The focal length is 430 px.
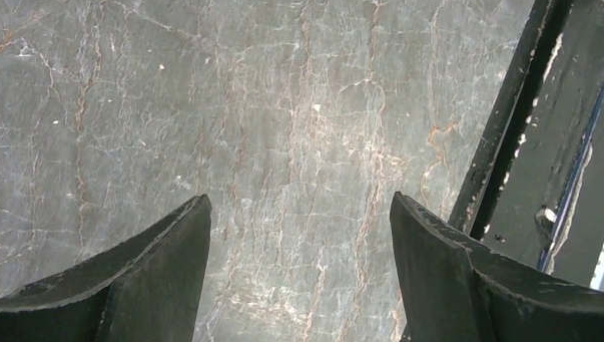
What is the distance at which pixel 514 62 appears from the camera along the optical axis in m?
0.327

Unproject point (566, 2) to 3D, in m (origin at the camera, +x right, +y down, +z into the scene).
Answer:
(0.216, -0.138, 0.341)

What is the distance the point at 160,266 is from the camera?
0.319ft

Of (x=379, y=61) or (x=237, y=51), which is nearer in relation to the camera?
(x=237, y=51)

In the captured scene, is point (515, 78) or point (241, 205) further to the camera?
point (515, 78)

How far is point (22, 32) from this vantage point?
222mm

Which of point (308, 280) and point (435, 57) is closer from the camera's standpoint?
point (308, 280)

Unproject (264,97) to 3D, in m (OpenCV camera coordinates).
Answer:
(-0.023, -0.045, 0.265)

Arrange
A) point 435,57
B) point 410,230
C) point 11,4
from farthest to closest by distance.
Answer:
1. point 435,57
2. point 11,4
3. point 410,230

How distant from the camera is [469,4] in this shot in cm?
31.0

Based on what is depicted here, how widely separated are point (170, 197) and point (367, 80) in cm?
14.5

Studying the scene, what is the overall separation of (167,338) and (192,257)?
0.025 m

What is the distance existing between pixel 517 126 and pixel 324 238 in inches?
6.98

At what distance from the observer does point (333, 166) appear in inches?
11.06

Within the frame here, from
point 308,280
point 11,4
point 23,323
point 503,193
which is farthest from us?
point 503,193

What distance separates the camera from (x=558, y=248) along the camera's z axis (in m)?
0.337

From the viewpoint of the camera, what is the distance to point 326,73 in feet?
0.907

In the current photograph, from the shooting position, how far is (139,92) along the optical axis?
242 millimetres

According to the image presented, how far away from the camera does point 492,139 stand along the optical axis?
325 mm

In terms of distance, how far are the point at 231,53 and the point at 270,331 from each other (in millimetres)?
172

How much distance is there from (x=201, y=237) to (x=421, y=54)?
0.225 m

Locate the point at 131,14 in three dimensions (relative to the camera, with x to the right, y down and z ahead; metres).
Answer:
(-0.096, -0.088, 0.239)

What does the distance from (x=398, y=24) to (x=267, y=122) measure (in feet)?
0.379
